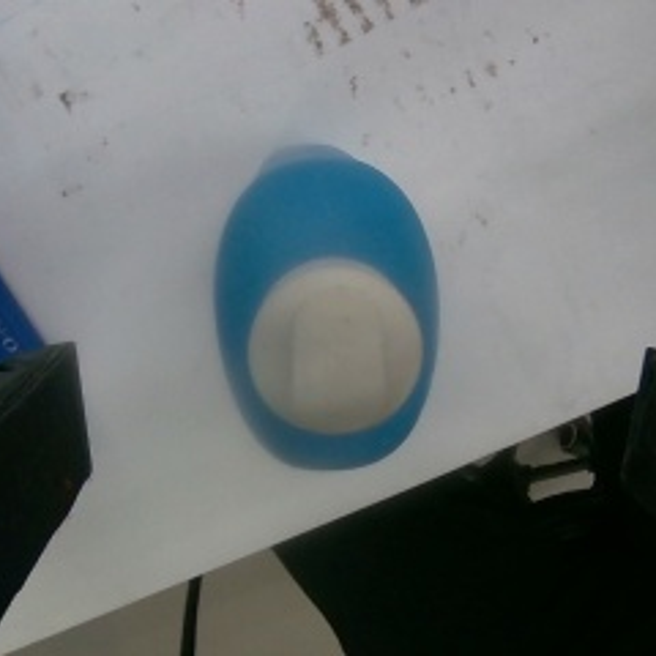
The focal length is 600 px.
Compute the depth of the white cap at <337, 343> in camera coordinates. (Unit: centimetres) 10.3 cm
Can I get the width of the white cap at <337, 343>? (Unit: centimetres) 3.1 cm
